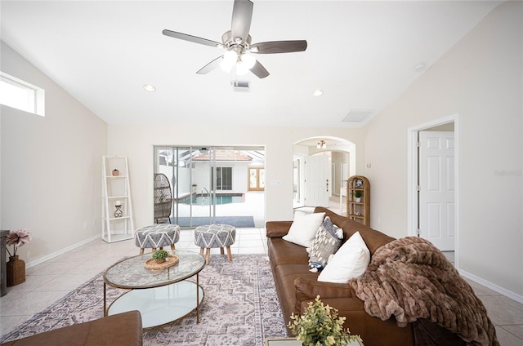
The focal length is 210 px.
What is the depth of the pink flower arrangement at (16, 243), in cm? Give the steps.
Endpoints: (15, 230), (15, 256)
Real size ≈ 31.1 cm
Size in pixels = 256 − 230 = 26 px
Depth = focal length × real size ÷ size in pixels = 210 × 31.1 ÷ 26 = 251.2 cm
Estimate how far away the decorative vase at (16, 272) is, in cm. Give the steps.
Endpoints: (16, 255), (16, 285)
Real size ≈ 35.4 cm
Size in pixels = 285 − 255 = 30 px
Depth = focal length × real size ÷ size in pixels = 210 × 35.4 ÷ 30 = 247.8 cm
